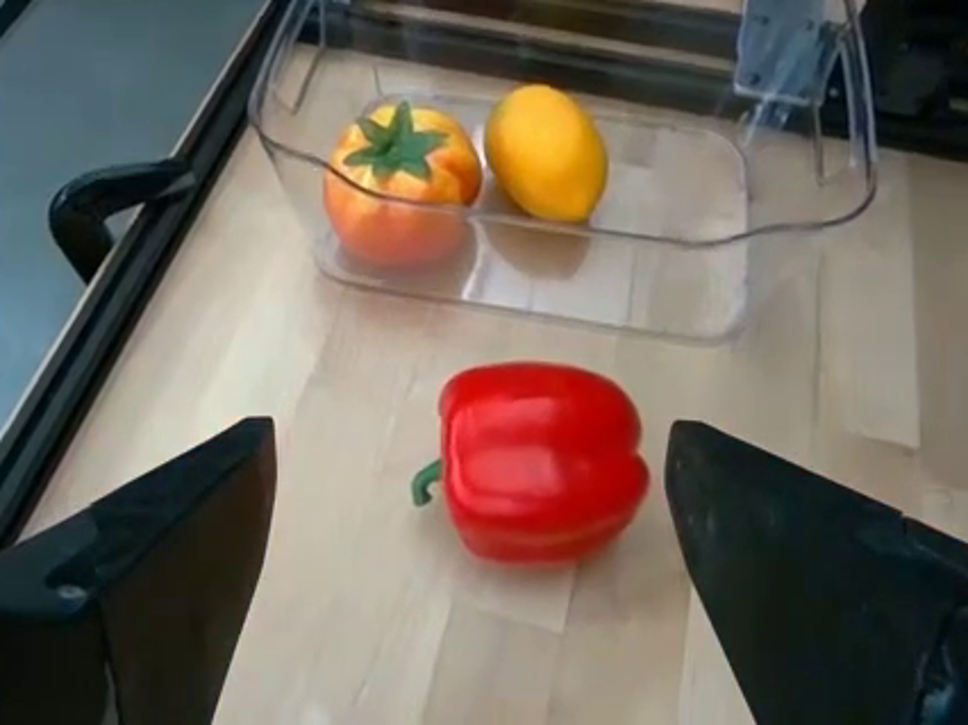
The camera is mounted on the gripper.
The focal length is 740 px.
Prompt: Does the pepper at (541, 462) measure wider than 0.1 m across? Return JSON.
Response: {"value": false}

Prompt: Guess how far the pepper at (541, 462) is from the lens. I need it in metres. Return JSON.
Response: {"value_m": 0.264}

